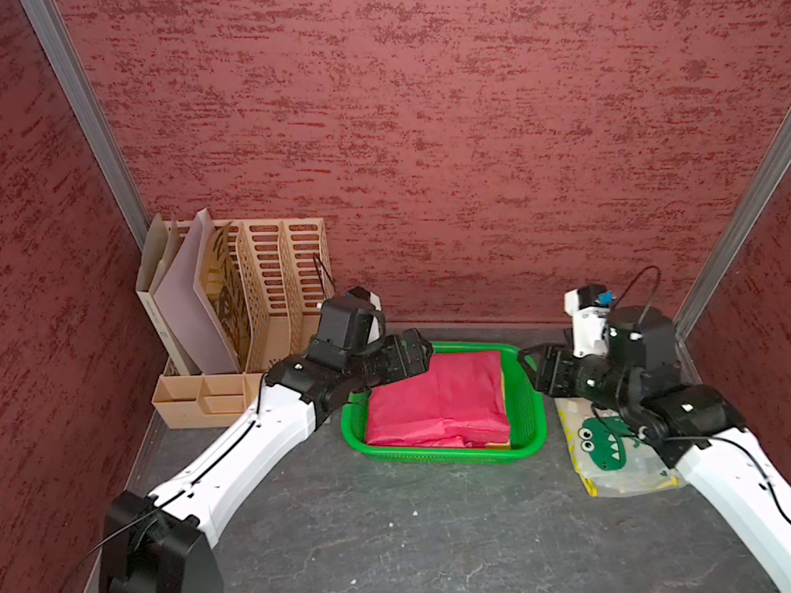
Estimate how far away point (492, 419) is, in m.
0.968
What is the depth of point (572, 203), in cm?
101.4
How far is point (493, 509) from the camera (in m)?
0.942
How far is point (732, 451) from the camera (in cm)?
48.5
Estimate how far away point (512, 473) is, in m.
0.988
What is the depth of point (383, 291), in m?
1.191
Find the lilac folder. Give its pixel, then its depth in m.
(202, 347), 0.976 m
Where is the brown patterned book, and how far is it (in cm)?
(224, 286), 103.2 cm
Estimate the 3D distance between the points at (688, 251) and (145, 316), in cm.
108.8
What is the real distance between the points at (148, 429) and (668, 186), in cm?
116.2
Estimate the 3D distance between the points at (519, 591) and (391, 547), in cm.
22.4
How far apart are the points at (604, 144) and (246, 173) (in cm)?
65.6
